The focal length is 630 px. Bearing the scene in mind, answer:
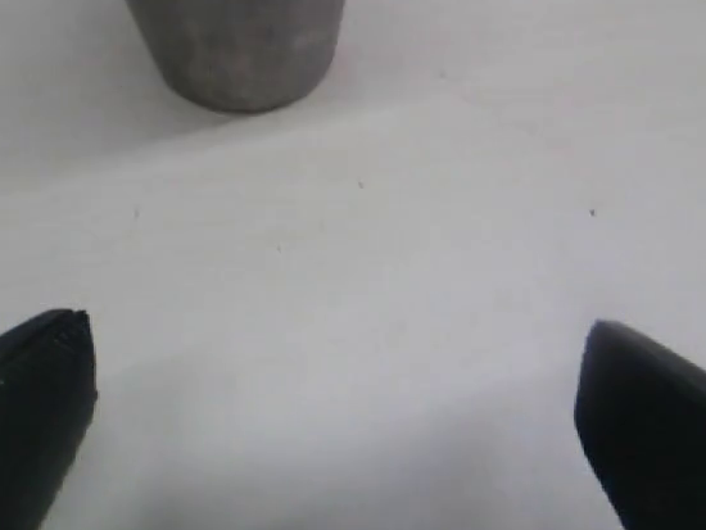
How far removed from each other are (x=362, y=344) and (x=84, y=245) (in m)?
0.08

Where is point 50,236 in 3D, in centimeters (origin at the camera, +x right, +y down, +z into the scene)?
(-8.6, -0.8, 18.0)

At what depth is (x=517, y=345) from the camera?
17.8 cm

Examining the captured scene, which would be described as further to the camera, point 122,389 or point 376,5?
point 376,5

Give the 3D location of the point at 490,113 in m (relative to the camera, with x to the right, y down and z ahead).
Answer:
(0.046, -0.050, 0.207)

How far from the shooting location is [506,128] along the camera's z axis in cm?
20.5

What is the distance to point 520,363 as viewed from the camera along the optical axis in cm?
17.6

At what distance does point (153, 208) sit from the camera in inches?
7.32

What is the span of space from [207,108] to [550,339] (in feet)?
0.41

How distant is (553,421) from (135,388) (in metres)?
0.11

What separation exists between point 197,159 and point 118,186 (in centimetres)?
2.4

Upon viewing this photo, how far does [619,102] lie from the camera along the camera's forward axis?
212mm

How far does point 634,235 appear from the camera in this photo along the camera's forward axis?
19.3cm

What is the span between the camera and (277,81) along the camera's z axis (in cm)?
18.7

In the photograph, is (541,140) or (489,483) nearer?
(489,483)

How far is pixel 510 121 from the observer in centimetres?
20.6

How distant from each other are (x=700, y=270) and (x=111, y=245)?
0.564 feet

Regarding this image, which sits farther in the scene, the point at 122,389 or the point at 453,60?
the point at 453,60

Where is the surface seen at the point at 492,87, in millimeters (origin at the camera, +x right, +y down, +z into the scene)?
(47, -60, 211)

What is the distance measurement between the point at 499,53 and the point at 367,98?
0.05 m

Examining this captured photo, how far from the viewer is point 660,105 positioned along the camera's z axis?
0.21m
